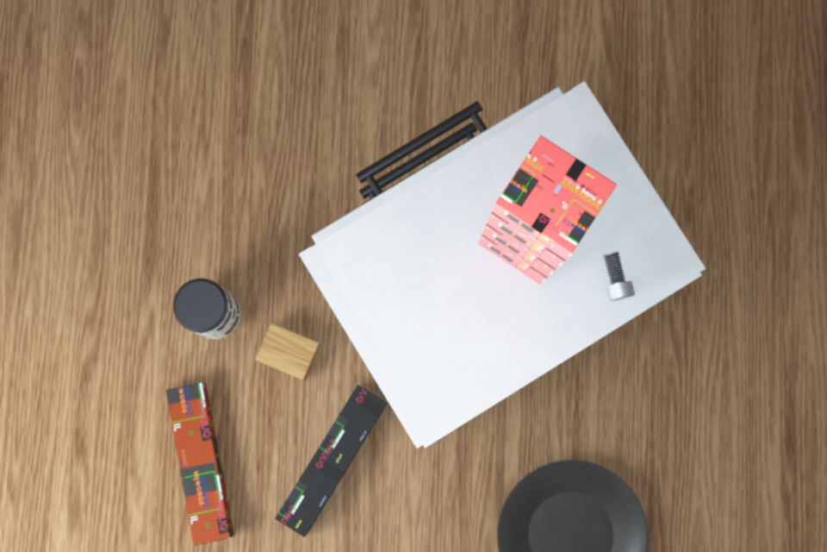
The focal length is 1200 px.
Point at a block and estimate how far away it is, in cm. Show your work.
Location: (288, 351)
Endpoints: (262, 341), (312, 362)
Span in the image = √((312 - 262)² + (362 - 341)²) = 54 px
True span ≈ 6.9 cm
Depth = focal length × true span / span in the image = 1200 × 6.9 / 54 = 153.3 cm
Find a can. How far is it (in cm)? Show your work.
Location: (206, 309)
Endpoints: (192, 331), (222, 286)
Span in the image = √((222 - 192)² + (331 - 286)²) = 54 px
True span ≈ 6.5 cm
Depth = focal length × true span / span in the image = 1200 × 6.5 / 54 = 144.4 cm
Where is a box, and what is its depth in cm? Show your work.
Location: (331, 461)
Endpoints: (289, 528), (372, 394)
Span in the image = √((372 - 289)² + (528 - 394)²) = 158 px
True span ≈ 19.5 cm
Depth = focal length × true span / span in the image = 1200 × 19.5 / 158 = 148.1 cm
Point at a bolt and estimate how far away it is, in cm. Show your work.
Location: (617, 279)
Endpoints: (610, 252), (622, 298)
Span in the image = √((622 - 610)² + (298 - 252)²) = 48 px
True span ≈ 4.5 cm
Depth = focal length × true span / span in the image = 1200 × 4.5 / 48 = 112.5 cm
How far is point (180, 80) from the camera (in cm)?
159.1
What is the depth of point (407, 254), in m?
1.125
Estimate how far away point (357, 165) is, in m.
1.580
